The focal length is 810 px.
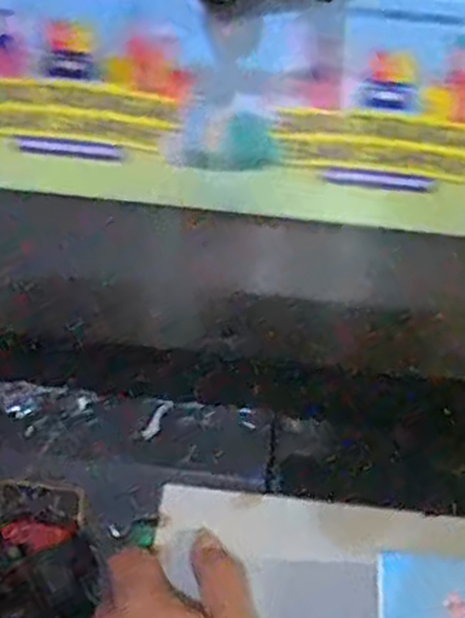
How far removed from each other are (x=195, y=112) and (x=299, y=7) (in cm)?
7.0

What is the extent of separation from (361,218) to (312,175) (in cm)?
3.3

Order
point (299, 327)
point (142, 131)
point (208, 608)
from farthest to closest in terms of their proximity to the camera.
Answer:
1. point (299, 327)
2. point (142, 131)
3. point (208, 608)

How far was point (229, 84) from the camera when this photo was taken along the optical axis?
40.1 centimetres

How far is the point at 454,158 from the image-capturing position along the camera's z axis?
39.1cm

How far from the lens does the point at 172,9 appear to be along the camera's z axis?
393 mm

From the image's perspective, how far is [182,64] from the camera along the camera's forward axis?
1.316 feet

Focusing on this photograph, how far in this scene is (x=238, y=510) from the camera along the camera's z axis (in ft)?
1.392

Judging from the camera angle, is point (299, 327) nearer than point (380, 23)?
No

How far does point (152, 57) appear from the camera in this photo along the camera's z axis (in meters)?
0.401

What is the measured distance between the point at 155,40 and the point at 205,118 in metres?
0.043

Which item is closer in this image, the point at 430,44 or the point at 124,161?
the point at 430,44

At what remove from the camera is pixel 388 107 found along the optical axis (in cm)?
38.8

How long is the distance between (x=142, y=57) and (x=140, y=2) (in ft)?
0.082

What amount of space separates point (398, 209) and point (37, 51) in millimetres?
192

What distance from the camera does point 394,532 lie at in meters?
0.419

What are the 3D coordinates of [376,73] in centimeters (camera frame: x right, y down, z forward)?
(6.7, -11.1, 38.4)

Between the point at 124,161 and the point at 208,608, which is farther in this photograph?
the point at 124,161

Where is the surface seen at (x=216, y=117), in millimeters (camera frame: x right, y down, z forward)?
(-8, -94, 405)

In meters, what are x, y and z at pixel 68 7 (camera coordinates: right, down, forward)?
(-0.077, -0.142, 0.393)

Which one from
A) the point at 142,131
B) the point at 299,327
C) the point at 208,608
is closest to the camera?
the point at 208,608

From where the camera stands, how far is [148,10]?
394 millimetres
